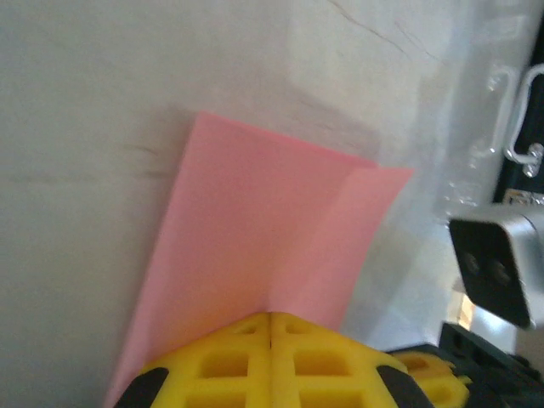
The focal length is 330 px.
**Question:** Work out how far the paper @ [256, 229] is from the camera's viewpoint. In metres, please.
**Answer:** 0.084 m

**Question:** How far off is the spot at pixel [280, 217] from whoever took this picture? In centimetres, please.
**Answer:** 9.0 cm

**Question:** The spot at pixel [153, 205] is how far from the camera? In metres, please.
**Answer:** 0.062 m

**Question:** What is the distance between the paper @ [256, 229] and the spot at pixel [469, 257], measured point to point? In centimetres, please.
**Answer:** 11.4 cm

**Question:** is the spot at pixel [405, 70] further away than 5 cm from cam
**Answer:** yes

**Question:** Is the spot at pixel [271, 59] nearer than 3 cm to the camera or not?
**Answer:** no

